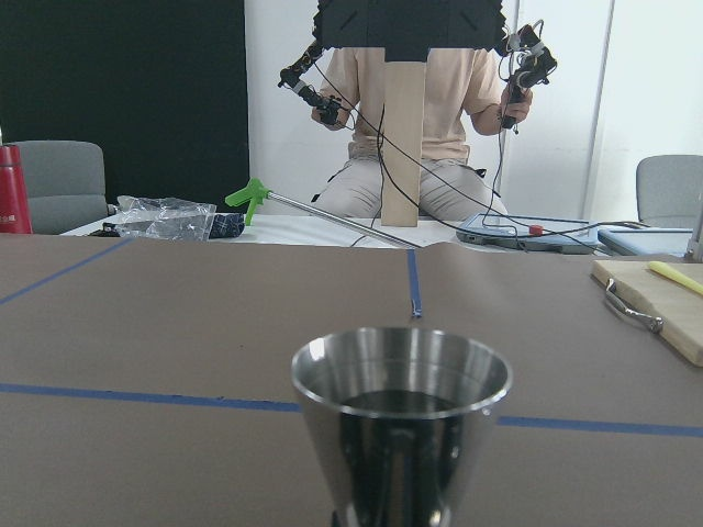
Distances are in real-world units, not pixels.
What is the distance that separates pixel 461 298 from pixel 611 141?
7.707 ft

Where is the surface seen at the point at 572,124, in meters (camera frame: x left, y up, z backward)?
(-1.066, 0.685, -2.465)

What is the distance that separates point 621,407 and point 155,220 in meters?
0.892

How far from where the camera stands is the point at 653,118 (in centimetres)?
243.4

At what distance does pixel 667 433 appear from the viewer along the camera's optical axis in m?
0.310

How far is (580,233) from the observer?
113.2 cm

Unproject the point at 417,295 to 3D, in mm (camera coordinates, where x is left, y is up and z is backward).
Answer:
(-68, -31, -531)

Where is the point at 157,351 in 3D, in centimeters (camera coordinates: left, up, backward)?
(15.4, -6.8, -40.4)

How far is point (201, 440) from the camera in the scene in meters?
0.297

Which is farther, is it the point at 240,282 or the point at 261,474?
the point at 240,282

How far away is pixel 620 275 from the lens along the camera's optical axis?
0.557 metres

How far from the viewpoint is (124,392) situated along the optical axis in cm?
34.5

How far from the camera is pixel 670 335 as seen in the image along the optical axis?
0.427 metres

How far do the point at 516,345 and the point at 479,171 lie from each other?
1303mm

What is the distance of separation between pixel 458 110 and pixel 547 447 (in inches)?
61.30

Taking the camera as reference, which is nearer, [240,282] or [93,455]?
[93,455]

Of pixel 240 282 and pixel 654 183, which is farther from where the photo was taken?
pixel 654 183

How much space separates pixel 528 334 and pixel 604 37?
2417 mm

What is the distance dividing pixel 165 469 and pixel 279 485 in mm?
64

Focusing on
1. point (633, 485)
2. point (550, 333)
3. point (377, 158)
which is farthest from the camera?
point (377, 158)

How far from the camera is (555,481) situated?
268 mm

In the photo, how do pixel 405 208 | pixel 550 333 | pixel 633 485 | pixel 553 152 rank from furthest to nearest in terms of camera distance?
pixel 553 152 → pixel 405 208 → pixel 550 333 → pixel 633 485

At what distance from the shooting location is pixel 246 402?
33.6 centimetres
